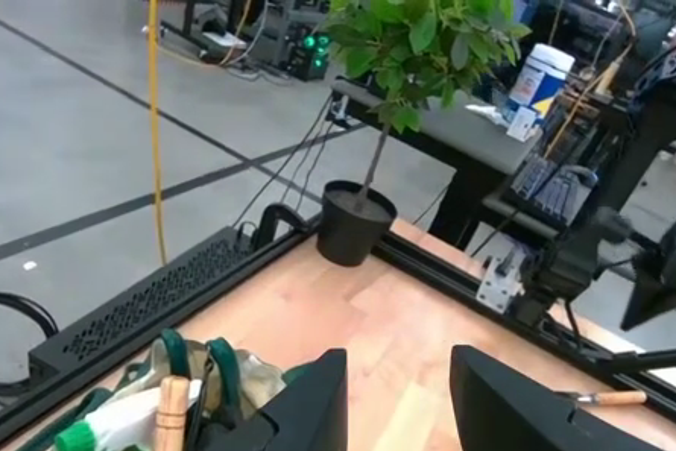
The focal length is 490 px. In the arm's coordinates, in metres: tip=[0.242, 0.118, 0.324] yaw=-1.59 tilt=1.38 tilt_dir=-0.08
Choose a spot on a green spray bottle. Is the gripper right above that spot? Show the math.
Green spray bottle: at (104, 433)
Spot straight below the gripper: below the image
Error right in the image ≈ -0.092 m
Error up in the image ≈ 0.093 m
Image right, in the arm's axes = (cos(yaw), sin(yaw)) = (cos(-1.59), sin(-1.59)) = (-0.019, -1.000)
Image up, in the arm's axes = (-sin(yaw), cos(yaw)) = (1.000, -0.019)
Move = error right · image right + error up · image up = -0.092 · (-0.019, -1.000) + 0.093 · (1.000, -0.019) = (0.095, 0.090) m
Goal = tip + move = (0.242, 0.118) + (0.095, 0.090) = (0.337, 0.208) m
Distance to move = √(0.095² + 0.090²) = 0.131 m
Lined up (within 0.02 m)? 0.131 ≥ 0.02, so no
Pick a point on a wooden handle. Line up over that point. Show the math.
Wooden handle: at (172, 425)
Spot straight below the gripper: below the image
Error right in the image ≈ -0.060 m
Error up in the image ≈ 0.107 m
Image right, in the arm's axes = (cos(yaw), sin(yaw)) = (cos(-1.59), sin(-1.59)) = (-0.019, -1.000)
Image up, in the arm's axes = (-sin(yaw), cos(yaw)) = (1.000, -0.019)
Move = error right · image right + error up · image up = -0.060 · (-0.019, -1.000) + 0.107 · (1.000, -0.019) = (0.108, 0.058) m
Goal = tip + move = (0.242, 0.118) + (0.108, 0.058) = (0.350, 0.176) m
Distance to move = √(0.108² + 0.058²) = 0.123 m
Lined up already (within 0.02 m)? 0.123 ≥ 0.02, so no
